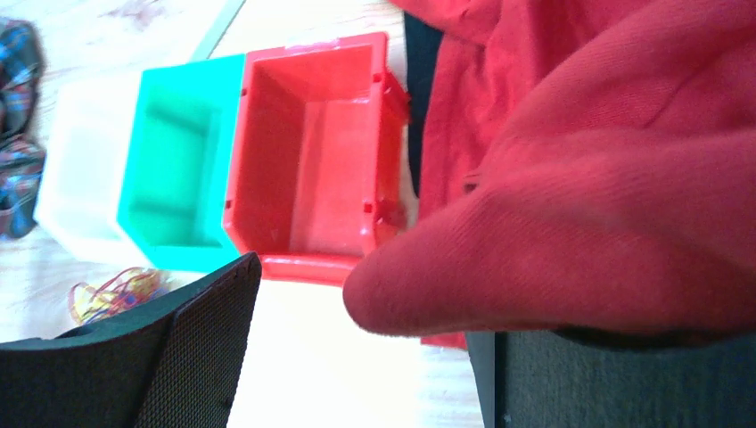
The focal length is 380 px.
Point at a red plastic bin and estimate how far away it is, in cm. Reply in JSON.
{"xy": [313, 204], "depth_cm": 34.7}
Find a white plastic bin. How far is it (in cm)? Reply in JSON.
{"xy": [90, 133], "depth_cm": 41.2}
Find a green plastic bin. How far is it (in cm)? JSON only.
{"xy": [171, 204], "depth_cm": 37.2}
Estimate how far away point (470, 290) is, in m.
0.068
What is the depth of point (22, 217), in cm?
49.8
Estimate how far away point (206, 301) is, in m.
0.099
